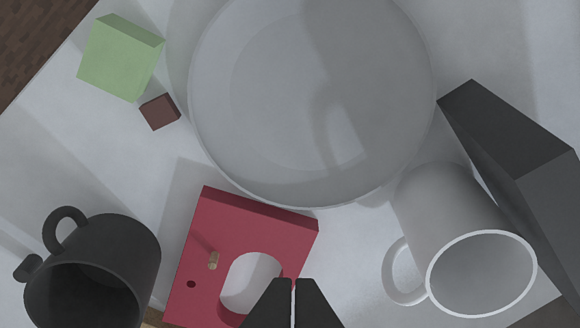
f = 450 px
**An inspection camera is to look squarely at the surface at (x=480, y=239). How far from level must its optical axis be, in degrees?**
~0 degrees

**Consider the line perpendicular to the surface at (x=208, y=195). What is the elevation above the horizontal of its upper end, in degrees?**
~1 degree

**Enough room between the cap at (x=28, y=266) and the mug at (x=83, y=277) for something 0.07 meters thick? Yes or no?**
no

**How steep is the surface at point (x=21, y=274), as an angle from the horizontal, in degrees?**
~1 degree

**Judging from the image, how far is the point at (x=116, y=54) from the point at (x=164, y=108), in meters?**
~0.06 meters

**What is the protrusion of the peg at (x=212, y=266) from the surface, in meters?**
~0.02 meters

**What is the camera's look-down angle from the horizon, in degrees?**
~65 degrees

